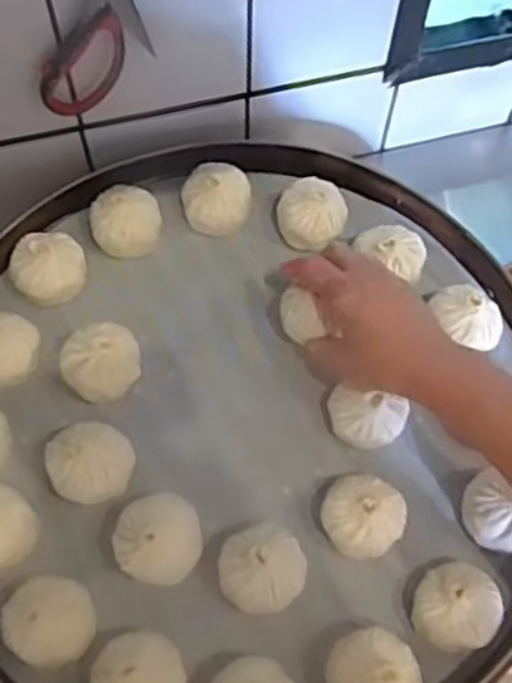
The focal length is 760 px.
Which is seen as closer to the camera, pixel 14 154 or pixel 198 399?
pixel 198 399

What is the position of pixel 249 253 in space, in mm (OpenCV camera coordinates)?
(-5, -78, 674)

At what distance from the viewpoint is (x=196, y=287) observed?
0.661 m

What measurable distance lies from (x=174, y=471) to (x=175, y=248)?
20.1 cm

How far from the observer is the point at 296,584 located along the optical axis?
0.514 meters

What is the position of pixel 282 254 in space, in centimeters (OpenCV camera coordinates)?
(2.4, -7.6, 67.0)

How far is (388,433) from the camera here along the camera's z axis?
0.564 meters

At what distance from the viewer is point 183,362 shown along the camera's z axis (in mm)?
631

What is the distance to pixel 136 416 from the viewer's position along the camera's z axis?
24.08 inches

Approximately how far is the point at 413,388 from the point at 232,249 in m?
0.248

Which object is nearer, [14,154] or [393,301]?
[393,301]

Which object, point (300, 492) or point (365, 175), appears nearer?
point (300, 492)

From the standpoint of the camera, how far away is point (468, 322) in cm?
58.7

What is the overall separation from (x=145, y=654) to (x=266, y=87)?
49.1cm

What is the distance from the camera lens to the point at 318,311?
564 millimetres

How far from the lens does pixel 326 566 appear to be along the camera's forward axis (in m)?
0.558

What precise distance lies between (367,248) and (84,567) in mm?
334

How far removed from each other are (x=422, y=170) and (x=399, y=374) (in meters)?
0.381

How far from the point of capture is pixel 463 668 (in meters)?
0.499

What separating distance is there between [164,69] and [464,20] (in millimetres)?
282

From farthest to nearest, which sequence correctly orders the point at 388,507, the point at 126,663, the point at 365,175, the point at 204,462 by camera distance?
the point at 365,175 > the point at 204,462 > the point at 388,507 > the point at 126,663

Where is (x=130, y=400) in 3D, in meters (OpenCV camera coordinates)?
(-0.102, 0.048, 0.616)

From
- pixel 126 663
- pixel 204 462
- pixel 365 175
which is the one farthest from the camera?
pixel 365 175
